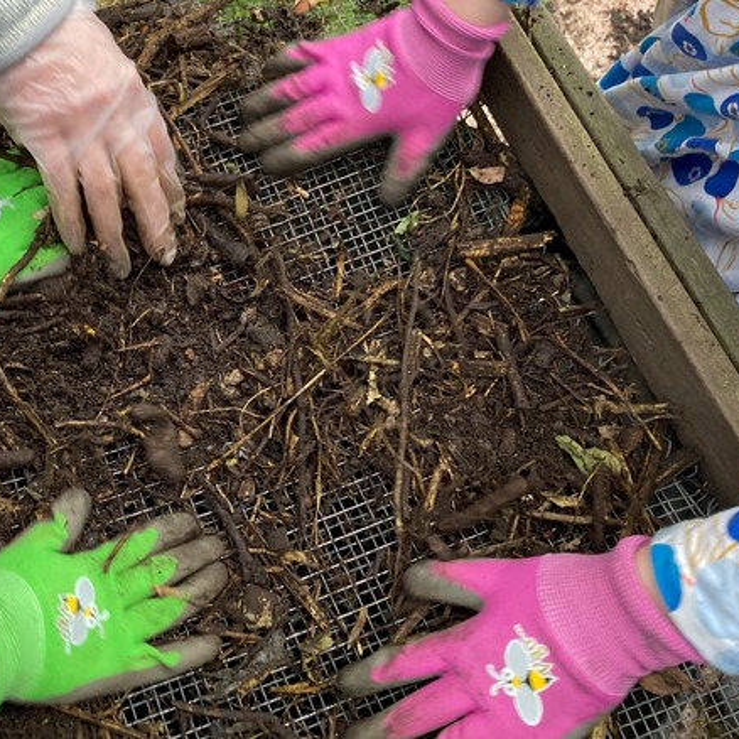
1. Depth reading at the glove cuff near (x=611, y=614)?
Options: 67.1 cm | 129.3 cm
67.1 cm
2. Estimate how far from the lens the wooden plank near (x=635, y=279) is.
Options: 38.3 cm | 146.1 cm | 74.8 cm | 19.6 cm
74.8 cm
3. How far into the scene is the green gardening glove near (x=90, y=608), counting from the camera?
Options: 99.0 cm | 70.2 cm
70.2 cm
4. If I'm looking through this camera, how far away is the surface at (x=635, y=377)?
Options: 144.8 cm | 268.7 cm | 78.0 cm
78.0 cm
